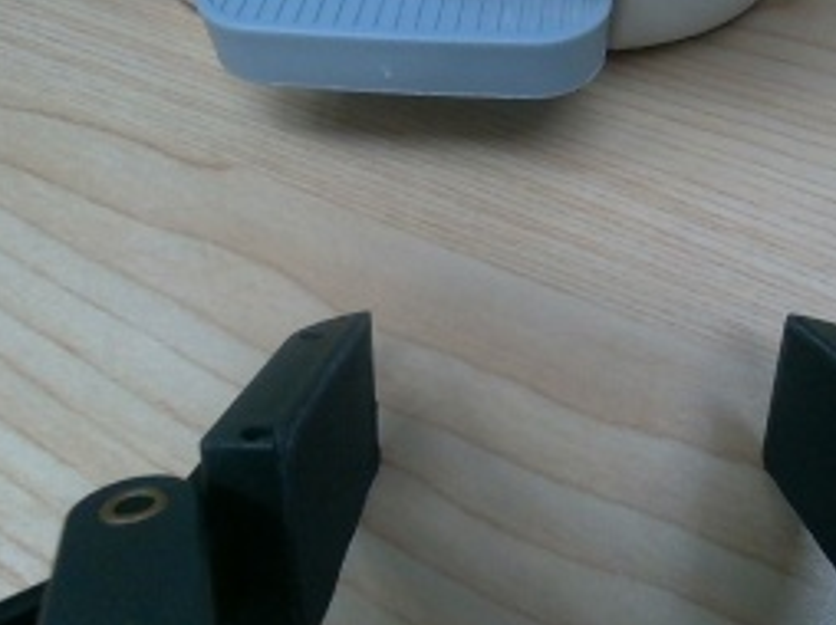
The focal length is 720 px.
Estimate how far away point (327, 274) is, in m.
0.126
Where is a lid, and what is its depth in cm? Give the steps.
Position in the image: (409, 18)
Edges: (205, 21), (607, 21)
Apparent span = 607 - 205 = 402 px
Physical span ~ 6.1 cm
Depth = focal length * physical span / apparent span = 720 * 6.1 / 402 = 10.9 cm
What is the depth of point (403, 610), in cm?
9.9
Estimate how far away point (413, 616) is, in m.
0.099
